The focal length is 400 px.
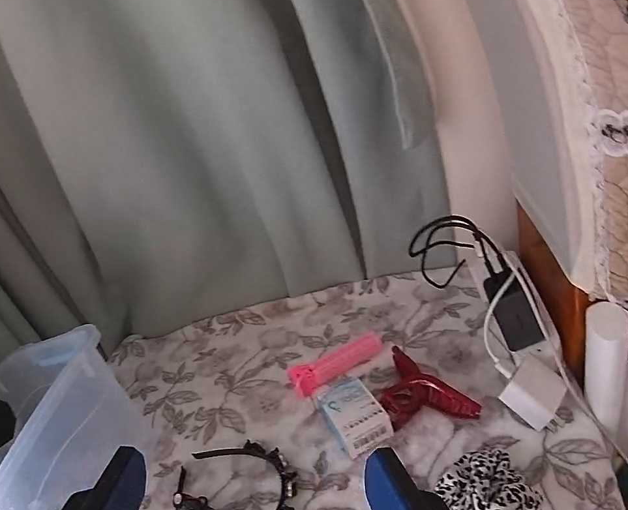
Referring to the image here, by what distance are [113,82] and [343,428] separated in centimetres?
45.3

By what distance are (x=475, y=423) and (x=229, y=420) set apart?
26.3 centimetres

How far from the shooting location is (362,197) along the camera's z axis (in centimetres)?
47.6

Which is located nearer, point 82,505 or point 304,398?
point 82,505

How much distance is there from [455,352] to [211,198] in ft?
1.136

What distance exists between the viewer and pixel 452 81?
43.0cm

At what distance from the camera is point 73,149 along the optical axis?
0.434m

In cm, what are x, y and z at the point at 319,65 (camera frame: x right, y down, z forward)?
(1.3, -20.1, 38.9)

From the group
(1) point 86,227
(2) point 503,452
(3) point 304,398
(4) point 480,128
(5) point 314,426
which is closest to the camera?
(2) point 503,452

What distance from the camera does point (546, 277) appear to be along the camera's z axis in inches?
14.79

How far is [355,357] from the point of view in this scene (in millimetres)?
421

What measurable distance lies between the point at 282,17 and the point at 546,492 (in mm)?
495

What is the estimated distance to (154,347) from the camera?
1.984ft

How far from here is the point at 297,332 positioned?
518 millimetres

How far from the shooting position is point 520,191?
40.2 centimetres

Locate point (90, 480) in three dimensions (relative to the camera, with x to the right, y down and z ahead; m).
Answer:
(-0.212, 0.209, 0.293)

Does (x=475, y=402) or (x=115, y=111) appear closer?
(x=475, y=402)

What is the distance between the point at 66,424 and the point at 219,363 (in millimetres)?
247

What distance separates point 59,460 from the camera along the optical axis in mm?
263

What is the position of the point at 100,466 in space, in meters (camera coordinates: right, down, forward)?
(-0.209, 0.202, 0.312)

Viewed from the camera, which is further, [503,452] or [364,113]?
[364,113]

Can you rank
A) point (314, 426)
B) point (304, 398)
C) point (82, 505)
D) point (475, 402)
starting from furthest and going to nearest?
point (304, 398) → point (314, 426) → point (475, 402) → point (82, 505)

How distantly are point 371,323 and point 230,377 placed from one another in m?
0.189
